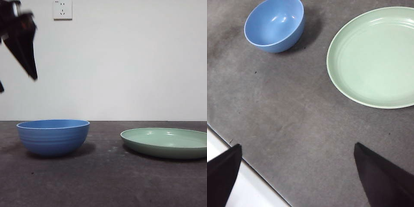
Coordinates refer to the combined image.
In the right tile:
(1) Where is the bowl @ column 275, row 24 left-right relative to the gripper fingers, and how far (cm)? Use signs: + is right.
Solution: -5
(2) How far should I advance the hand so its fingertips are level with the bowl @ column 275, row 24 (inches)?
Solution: 16
